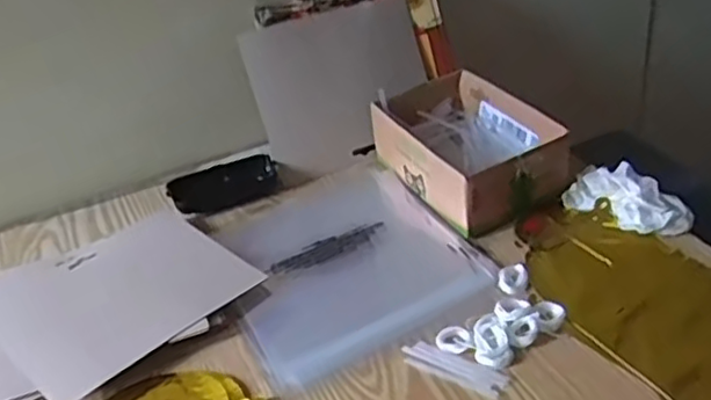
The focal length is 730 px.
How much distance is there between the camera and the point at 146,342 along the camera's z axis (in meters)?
0.614

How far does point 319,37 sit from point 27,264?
1.216 feet

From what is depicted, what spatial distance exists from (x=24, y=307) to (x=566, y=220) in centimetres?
49.5

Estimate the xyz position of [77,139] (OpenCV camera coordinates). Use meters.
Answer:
(-0.332, -0.072, 0.921)

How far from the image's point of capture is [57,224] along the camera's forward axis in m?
0.804

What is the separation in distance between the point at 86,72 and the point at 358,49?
13.04 inches

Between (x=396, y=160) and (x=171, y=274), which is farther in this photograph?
(x=396, y=160)

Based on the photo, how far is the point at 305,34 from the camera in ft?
2.650

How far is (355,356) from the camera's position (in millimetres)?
588

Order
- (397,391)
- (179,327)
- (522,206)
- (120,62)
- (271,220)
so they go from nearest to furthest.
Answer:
(397,391) < (179,327) < (522,206) < (271,220) < (120,62)

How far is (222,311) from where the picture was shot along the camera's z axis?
2.117 ft

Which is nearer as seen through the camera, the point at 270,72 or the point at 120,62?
the point at 270,72

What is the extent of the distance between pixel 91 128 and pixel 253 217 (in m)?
0.280

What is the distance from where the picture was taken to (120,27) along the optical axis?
89.3 centimetres

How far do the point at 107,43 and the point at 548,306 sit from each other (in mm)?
605

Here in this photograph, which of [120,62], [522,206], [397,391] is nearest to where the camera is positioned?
[397,391]

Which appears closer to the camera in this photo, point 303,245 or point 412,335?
point 412,335

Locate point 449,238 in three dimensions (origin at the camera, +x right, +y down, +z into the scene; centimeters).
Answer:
(8.9, 3.6, 68.6)

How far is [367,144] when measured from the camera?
82.7cm

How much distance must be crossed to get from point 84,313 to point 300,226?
21.2 centimetres

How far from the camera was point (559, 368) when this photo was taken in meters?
0.542

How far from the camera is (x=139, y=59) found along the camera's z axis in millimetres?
908

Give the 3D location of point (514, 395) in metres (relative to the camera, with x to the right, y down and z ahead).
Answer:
(0.118, 0.145, 0.530)
